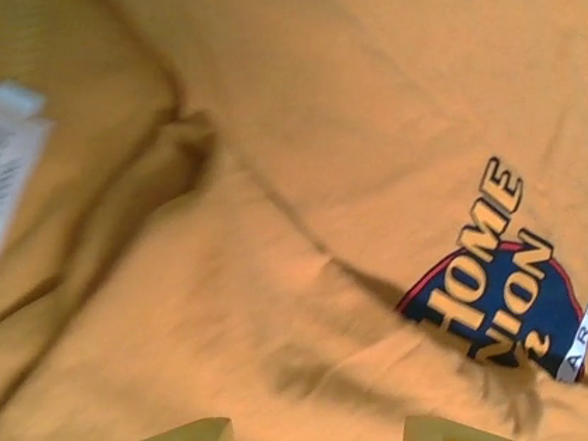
In this picture, how far from the camera is the spot at pixel (515, 62)? Use a full sentence. In this image, the depth of the spot at pixel (515, 62) is roughly 24.3 cm.
depth from camera for the spot at pixel (368, 438)
Use a full sentence. The camera is separated from the spot at pixel (368, 438) by 21.2 cm.
Find the depth of the spot at pixel (125, 224). Use a full sentence. Seen from the camera, the spot at pixel (125, 224) lies at a depth of 15.7 cm.
So how far away from us is the spot at pixel (166, 177) in this picture? Use a full sentence. The range from the camera to the spot at pixel (166, 177) is 16.3 cm.
What depth does the camera see the spot at pixel (397, 246) at? Use a full sentence. In this image, the depth of the spot at pixel (397, 246) is roughly 21.3 cm.
What's the distance to the spot at pixel (83, 37) from the camera position? Use a full sentence. From the viewpoint of this photo, the spot at pixel (83, 37) is 15.0 cm away.
Checking: how far is the spot at pixel (9, 0) from my camera right now? Use a full sentence. The spot at pixel (9, 0) appears at a camera distance of 14.0 cm.
